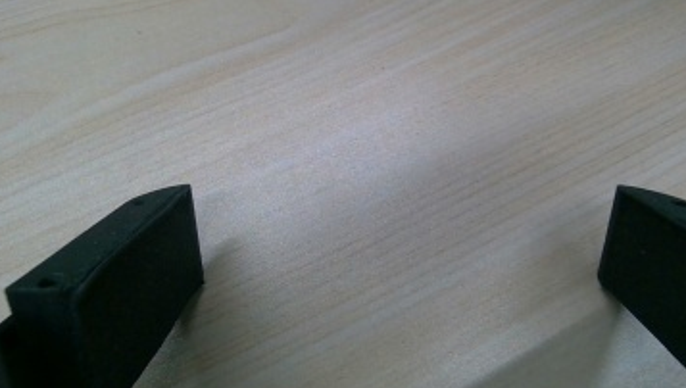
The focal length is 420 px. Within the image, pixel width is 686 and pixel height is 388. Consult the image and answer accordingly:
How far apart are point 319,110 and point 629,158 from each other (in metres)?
0.089

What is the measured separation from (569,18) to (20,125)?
16.9cm

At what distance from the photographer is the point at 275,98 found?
119mm

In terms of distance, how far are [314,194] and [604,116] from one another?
3.45 inches

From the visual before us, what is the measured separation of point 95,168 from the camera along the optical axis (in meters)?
0.111

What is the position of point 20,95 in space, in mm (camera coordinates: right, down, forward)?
(-91, -28, 120)

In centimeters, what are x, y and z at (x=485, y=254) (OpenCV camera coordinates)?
(3.5, 1.5, 10.2)

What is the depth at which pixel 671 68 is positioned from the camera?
12.5 centimetres

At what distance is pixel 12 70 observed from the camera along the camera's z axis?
124 millimetres

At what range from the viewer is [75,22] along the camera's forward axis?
0.429 feet

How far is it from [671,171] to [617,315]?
0.052 m

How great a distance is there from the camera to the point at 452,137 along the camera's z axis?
11.5 cm

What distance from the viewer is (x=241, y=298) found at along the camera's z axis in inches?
3.89

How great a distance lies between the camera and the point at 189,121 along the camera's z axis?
0.116 metres

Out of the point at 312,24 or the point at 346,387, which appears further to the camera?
the point at 312,24

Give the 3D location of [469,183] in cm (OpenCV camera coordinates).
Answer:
(3.4, -0.3, 10.9)

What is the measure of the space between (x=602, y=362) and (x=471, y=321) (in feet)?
0.098

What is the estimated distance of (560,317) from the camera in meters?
0.096

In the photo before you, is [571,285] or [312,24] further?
[312,24]

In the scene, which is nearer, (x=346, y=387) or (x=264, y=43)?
(x=346, y=387)
